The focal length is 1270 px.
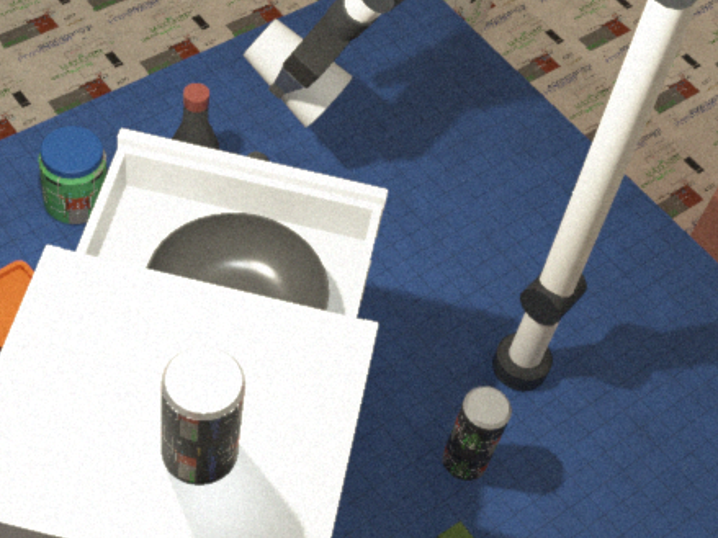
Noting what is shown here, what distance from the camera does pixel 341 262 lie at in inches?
51.42

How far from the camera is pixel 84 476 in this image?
104.5 cm

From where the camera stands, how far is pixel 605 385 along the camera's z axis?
158.0 cm

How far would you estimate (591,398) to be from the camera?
1.57 metres

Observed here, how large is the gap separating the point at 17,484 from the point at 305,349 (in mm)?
279

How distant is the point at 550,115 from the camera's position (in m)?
1.83

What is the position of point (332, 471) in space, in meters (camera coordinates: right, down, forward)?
(-0.022, 0.172, 1.077)

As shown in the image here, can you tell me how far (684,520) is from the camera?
4.875ft

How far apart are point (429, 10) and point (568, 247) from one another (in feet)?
2.29

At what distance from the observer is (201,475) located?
3.392ft

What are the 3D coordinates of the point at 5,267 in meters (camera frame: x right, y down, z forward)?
(-0.436, -0.002, 1.550)

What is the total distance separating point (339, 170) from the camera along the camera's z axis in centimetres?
172.5

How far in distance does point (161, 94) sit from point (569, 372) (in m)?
0.68
